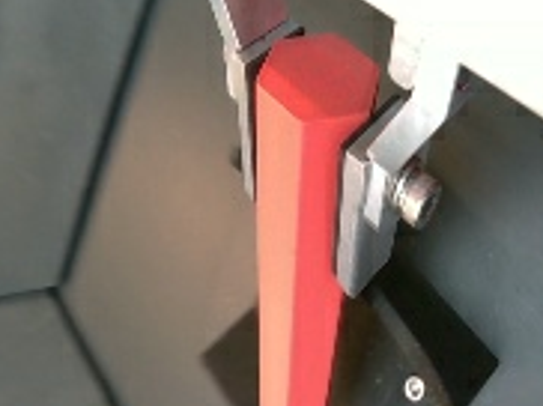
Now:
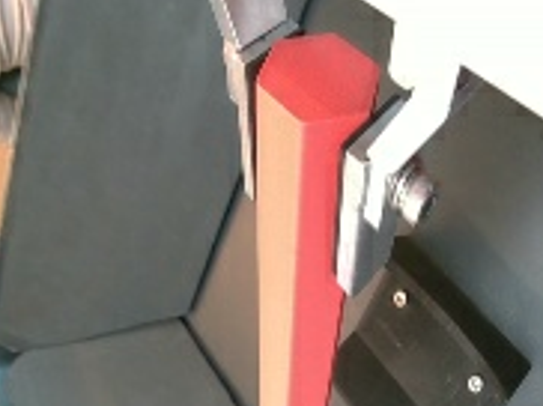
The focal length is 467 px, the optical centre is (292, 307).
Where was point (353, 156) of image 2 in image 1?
moved
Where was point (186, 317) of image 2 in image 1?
[57, 290]
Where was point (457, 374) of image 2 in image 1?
[390, 373]
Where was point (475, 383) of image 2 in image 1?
[414, 387]
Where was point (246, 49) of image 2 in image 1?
moved
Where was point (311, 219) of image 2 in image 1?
moved
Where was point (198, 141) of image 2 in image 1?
[52, 44]
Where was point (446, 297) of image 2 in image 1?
hidden
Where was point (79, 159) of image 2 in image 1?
out of view
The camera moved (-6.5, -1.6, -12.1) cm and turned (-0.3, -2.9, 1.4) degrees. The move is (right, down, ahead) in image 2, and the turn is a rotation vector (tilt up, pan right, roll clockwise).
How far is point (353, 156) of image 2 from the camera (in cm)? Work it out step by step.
In image 1: it moved, so can't triangulate
Depth ≈ 10.9 cm
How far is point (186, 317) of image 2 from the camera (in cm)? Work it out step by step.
In image 1: (57, 290)
Lens distortion: small
Corrected for the turn = (57, 290) rotated by (0.3, 2.9, -1.4) degrees = (86, 293)
Parallax in x = 86 - 186 = -100 px
Pixels from centre = 86 - 292 = -206 px
Depth = (focal length * move right - pixels from centre * move ahead) / parallax = (467 * (-6.5) - (-206) * (-12.1)) / (-100) = (-3035.5 - 2492.6) / (-100) = -5528.1 / (-100) = 55.3 cm
